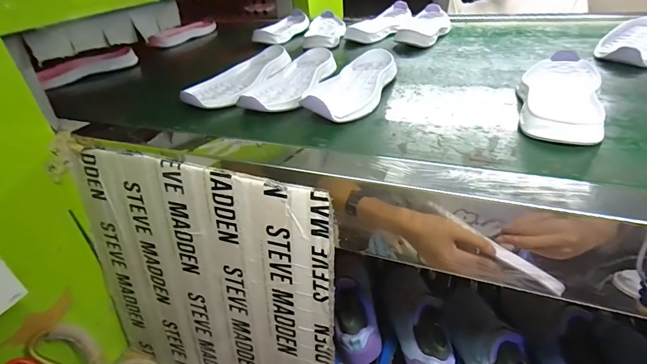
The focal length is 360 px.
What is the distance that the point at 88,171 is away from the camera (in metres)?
0.437

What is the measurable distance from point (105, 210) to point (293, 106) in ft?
0.887

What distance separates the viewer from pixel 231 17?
1.091 metres

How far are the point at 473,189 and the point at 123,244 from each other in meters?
0.428

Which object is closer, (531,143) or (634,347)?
(531,143)

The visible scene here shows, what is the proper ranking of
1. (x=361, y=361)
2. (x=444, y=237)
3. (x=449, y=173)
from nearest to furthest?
1. (x=449, y=173)
2. (x=444, y=237)
3. (x=361, y=361)

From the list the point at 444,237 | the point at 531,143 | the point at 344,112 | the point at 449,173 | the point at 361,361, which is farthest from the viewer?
the point at 361,361

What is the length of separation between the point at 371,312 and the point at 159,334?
31.7cm

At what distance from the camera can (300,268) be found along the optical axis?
0.363m

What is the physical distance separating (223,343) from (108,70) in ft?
1.866

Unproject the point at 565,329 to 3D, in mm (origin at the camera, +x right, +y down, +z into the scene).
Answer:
(335, 205, 500)

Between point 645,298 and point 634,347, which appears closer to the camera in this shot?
point 634,347

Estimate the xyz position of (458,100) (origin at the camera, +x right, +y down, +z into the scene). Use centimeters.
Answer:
(16.9, -10.2, 45.1)

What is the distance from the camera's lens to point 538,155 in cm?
33.2

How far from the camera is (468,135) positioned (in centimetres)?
36.9

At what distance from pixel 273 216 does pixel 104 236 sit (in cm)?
26.6

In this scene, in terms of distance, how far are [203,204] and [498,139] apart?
1.010ft

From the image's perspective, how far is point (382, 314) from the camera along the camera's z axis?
628mm

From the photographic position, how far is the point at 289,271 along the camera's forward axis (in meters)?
0.370

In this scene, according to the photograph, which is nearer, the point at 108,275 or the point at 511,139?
the point at 511,139

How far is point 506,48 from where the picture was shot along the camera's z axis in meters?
0.621

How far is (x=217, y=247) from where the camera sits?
398 millimetres

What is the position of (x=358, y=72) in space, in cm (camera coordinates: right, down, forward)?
(5.3, -16.3, 53.7)
